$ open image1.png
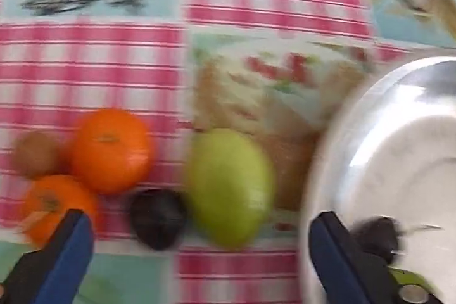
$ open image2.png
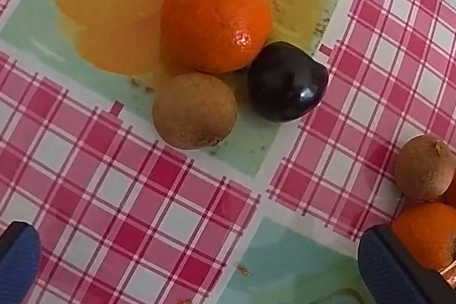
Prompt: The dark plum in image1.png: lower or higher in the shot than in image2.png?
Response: lower

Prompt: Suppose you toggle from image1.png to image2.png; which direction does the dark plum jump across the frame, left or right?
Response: right

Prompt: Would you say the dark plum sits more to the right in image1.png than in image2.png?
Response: no

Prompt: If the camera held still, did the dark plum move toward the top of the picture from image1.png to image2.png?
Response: yes

